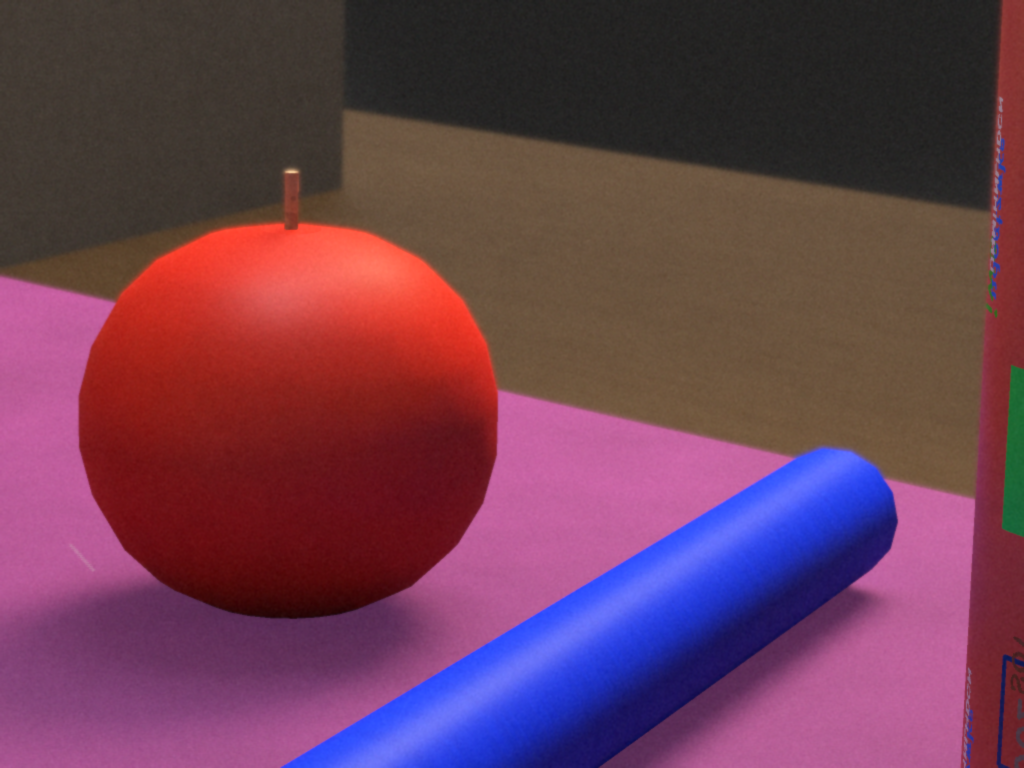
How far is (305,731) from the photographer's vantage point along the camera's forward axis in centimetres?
53.2

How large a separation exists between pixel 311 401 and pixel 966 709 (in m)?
0.12

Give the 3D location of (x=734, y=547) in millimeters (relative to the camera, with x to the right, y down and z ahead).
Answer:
(37, 27, 556)

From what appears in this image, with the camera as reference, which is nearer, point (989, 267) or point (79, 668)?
point (989, 267)

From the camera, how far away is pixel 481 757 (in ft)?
1.51

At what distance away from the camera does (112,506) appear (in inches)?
22.69

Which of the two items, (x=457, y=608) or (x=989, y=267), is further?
(x=457, y=608)

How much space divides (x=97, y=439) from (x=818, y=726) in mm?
134

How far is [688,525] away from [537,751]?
10.1cm

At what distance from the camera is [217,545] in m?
0.56

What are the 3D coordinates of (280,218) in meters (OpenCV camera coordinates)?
(-0.393, -0.281, 5.648)

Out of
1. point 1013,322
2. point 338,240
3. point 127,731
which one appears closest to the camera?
point 1013,322

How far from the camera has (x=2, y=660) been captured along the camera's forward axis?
56.5cm

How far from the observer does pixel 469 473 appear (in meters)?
0.58

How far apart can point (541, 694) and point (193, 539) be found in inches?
4.04

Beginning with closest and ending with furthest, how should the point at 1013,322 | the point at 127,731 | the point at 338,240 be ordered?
the point at 1013,322
the point at 127,731
the point at 338,240

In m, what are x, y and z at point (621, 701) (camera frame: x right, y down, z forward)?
(0.017, 0.048, 0.502)

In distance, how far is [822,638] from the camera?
588 mm

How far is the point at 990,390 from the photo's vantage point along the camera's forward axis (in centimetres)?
48.5

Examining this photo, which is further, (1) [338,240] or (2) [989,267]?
(1) [338,240]

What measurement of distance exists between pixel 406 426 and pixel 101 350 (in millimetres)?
57

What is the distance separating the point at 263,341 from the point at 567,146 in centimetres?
596.9

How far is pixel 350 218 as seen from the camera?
5664 millimetres
